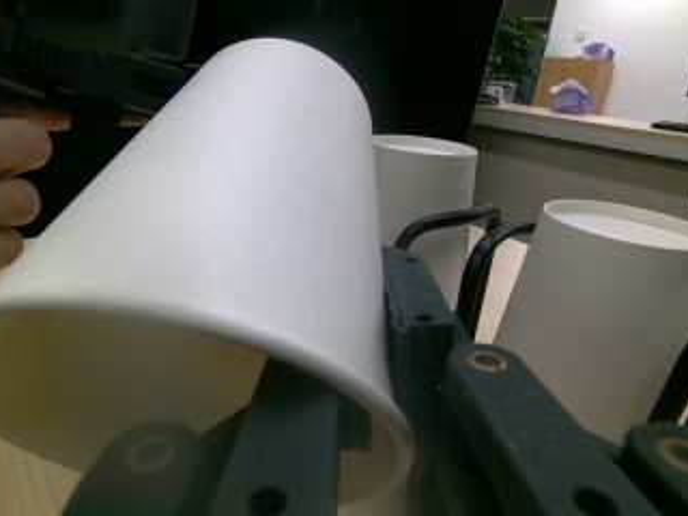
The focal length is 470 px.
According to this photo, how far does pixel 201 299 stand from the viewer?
0.06 metres

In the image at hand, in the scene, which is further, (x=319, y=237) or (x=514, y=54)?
(x=514, y=54)

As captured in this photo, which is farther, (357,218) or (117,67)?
(117,67)

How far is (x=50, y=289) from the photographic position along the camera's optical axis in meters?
0.06

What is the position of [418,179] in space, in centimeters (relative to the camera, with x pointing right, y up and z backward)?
(3.2, 3.4, -20.6)

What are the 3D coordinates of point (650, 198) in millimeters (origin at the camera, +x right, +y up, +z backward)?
(883, 171, -1371)

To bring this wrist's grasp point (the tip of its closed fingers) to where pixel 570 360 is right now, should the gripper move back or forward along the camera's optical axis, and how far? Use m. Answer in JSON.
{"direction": "forward", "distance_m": 0.040}

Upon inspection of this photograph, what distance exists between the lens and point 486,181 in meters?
1.74

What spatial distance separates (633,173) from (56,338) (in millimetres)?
1602

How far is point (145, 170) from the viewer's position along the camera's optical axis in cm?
8.0

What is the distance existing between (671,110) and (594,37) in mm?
703

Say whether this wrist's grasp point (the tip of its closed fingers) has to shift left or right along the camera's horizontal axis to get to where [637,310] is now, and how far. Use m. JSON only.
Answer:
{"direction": "right", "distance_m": 0.083}

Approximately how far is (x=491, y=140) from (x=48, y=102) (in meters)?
1.69

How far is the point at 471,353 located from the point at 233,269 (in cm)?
3.8

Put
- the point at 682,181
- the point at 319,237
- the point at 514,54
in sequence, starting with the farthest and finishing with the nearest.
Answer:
the point at 514,54
the point at 682,181
the point at 319,237

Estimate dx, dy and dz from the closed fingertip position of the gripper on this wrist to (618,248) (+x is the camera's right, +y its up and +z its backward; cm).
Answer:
(7.6, 0.9, -2.8)

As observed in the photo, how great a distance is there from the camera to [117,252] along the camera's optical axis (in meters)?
0.06

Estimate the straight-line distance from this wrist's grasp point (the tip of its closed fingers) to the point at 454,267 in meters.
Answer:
0.12

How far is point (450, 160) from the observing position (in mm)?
208

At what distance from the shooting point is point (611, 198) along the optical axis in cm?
144.5

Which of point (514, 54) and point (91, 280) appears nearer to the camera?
point (91, 280)

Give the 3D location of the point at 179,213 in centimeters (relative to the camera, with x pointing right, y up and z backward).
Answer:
(-2.5, 0.7, -7.1)

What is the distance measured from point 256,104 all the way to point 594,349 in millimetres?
125

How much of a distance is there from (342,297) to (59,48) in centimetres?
16.4

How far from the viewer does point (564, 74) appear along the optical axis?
326.8cm

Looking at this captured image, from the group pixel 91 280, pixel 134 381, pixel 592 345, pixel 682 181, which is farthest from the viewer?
pixel 682 181

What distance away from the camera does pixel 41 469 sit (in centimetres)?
20.9
